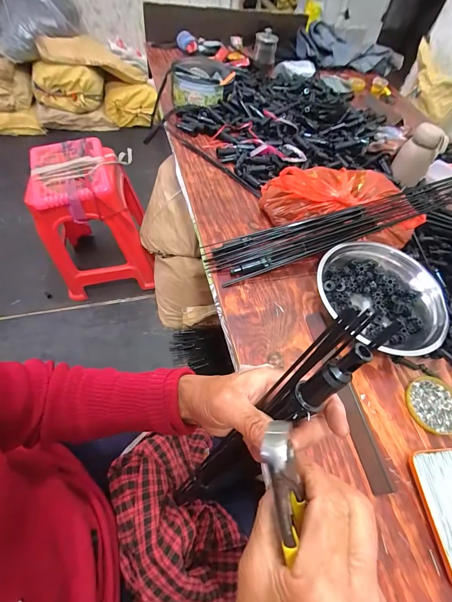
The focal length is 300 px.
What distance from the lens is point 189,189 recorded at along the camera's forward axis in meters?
0.686

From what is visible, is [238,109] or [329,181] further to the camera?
[238,109]

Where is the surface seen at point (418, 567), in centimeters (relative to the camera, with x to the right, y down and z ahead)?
(22.8, 31.3, 34.1)

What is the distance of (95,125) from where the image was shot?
2127 millimetres

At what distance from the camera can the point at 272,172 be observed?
2.352 ft

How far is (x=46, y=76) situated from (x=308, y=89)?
1778mm

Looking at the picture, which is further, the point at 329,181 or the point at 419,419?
the point at 329,181

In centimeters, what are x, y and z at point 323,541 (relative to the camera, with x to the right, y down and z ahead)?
(5.1, 12.6, 15.3)

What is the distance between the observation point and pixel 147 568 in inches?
14.41

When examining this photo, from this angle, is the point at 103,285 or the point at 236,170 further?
the point at 103,285

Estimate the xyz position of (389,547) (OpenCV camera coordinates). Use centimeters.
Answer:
(19.7, 29.5, 34.9)

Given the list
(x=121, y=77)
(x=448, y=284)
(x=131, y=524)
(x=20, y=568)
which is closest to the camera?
(x=20, y=568)

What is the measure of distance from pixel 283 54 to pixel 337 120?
506mm

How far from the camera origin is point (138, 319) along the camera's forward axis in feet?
4.393

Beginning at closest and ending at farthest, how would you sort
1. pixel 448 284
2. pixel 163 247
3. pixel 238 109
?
pixel 448 284
pixel 238 109
pixel 163 247

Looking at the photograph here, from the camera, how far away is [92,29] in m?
1.851

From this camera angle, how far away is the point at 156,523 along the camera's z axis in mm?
390

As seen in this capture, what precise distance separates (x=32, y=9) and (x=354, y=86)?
5.908ft

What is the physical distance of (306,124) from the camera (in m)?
0.876

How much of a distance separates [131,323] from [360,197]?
3.488 feet

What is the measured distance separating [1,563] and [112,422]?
0.131 m

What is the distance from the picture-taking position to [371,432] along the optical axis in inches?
16.45

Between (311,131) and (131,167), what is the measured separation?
1389mm
